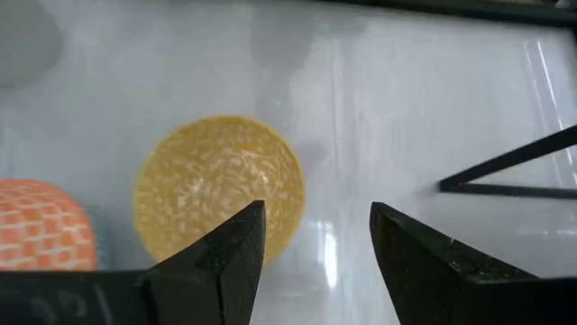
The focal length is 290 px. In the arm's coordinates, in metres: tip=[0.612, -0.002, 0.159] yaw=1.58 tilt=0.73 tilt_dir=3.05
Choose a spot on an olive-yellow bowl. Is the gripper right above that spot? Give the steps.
Olive-yellow bowl: pixel (223, 163)
Going straight down, the gripper lands at: (290, 246)
Offset right in the image: about -0.056 m
Offset up in the image: about 0.063 m
Image right, in the arm's axes = (cos(yaw), sin(yaw)) = (cos(1.58), sin(1.58)) = (-0.009, 1.000)
Image up, in the arm's axes = (-sin(yaw), cos(yaw)) = (-1.000, -0.009)
Move = offset right * image right + offset up * image up = -0.056 * (-0.009, 1.000) + 0.063 * (-1.000, -0.009) = (-0.062, -0.057) m
Goal = tip + move = (0.612, -0.002) + (-0.062, -0.057) = (0.550, -0.059) m
Distance to move = sqrt((-0.062)^2 + (-0.057)^2) = 0.084 m
Lined up (within 0.02 m)? 0.084 >= 0.02, so no
